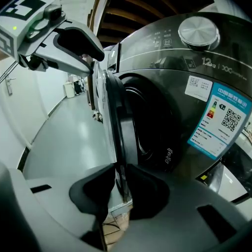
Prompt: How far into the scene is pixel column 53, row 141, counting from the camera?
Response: Close to 873 millimetres.

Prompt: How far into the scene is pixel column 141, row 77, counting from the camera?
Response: Close to 174 millimetres.

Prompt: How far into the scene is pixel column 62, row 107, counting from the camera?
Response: Close to 2045 millimetres.

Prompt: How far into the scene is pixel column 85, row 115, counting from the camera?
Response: Close to 1597 millimetres.

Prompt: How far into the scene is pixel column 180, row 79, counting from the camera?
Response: Close to 101 millimetres.

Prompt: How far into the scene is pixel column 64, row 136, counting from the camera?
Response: Close to 1003 millimetres.

